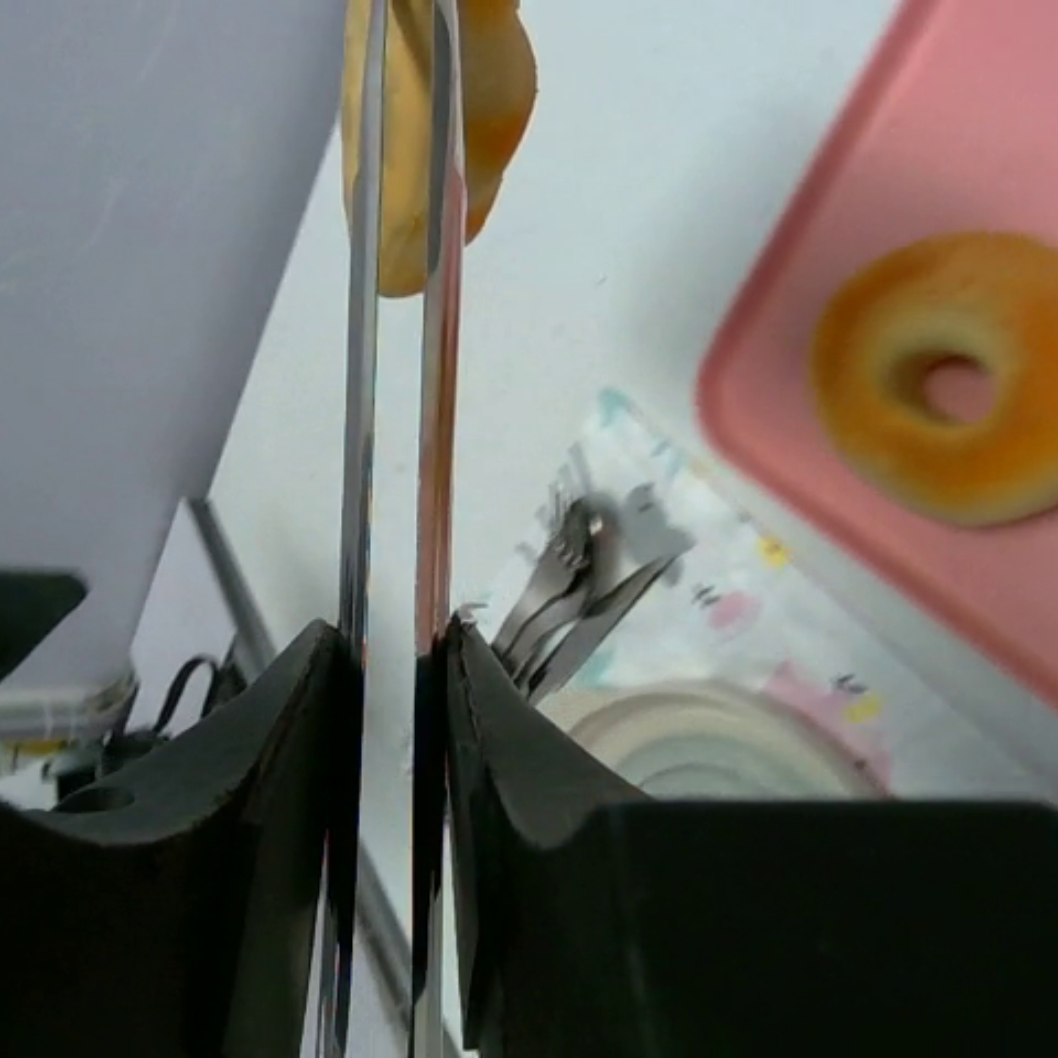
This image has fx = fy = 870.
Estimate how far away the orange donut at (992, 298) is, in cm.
25.4
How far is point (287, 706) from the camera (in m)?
0.101
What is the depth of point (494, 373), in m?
0.481
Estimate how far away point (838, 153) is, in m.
0.317
